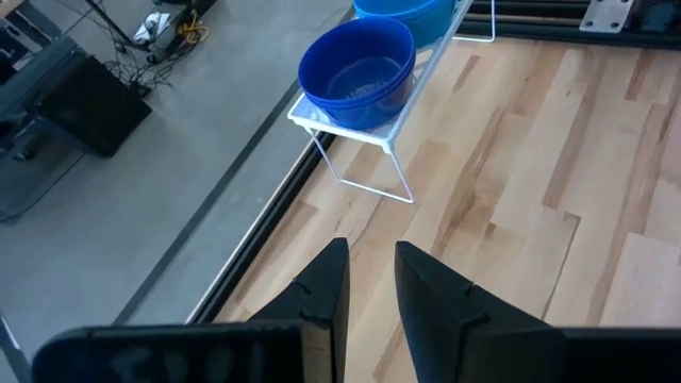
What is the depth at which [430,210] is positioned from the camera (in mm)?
455

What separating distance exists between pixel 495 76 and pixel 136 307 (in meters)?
1.780

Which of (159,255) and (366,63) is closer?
(366,63)

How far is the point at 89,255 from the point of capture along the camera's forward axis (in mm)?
1915

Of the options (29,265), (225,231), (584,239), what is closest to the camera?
(584,239)

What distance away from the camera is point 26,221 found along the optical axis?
7.501ft

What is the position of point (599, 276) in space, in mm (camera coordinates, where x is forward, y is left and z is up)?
(355, -266, -85)

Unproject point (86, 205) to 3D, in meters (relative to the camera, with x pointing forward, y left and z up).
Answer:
(2.154, 1.620, -0.071)

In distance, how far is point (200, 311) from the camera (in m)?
0.477

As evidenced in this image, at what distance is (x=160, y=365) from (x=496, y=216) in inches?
17.22

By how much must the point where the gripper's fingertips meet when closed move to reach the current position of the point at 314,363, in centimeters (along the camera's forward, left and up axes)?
(-6.3, 1.4, -0.4)

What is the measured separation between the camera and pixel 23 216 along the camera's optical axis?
233.4 centimetres

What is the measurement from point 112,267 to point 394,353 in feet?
6.313

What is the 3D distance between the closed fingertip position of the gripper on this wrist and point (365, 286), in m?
0.338

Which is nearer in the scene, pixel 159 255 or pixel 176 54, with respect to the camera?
pixel 159 255

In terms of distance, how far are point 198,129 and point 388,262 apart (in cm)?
205.6

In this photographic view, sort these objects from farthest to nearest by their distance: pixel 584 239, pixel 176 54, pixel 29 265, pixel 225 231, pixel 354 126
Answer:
pixel 176 54, pixel 29 265, pixel 225 231, pixel 584 239, pixel 354 126

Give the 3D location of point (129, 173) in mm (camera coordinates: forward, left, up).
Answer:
(2176, 1362, 132)

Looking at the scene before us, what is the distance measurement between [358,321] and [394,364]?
2.47 inches

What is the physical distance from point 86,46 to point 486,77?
3.512m

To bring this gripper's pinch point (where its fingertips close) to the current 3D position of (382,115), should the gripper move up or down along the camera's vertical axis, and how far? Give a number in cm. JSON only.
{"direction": "up", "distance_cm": 9.8}

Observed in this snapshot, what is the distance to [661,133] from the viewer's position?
405 mm

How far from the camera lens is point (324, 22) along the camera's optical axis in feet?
7.599

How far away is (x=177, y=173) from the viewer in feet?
6.611

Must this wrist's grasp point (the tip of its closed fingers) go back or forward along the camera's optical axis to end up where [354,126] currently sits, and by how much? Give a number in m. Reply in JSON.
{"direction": "forward", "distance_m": 0.241}

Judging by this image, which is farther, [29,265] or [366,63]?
[29,265]

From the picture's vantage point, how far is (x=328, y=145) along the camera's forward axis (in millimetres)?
569
